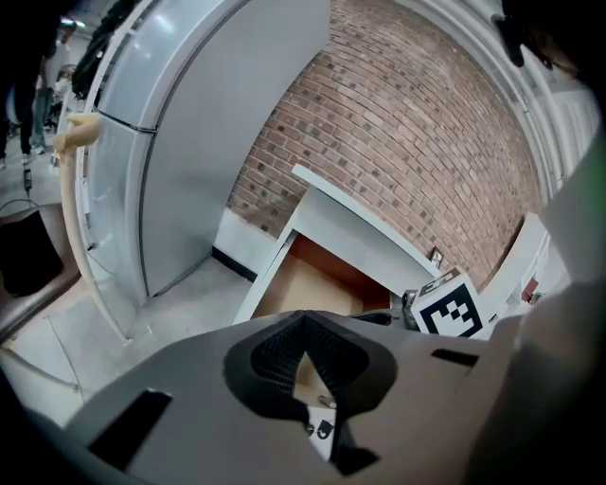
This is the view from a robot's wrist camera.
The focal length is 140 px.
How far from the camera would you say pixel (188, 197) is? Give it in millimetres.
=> 433
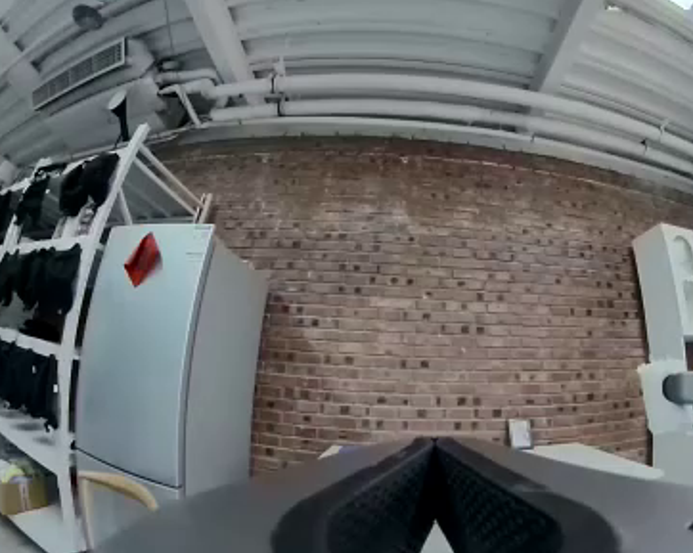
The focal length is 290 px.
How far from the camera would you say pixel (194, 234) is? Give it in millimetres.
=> 1001
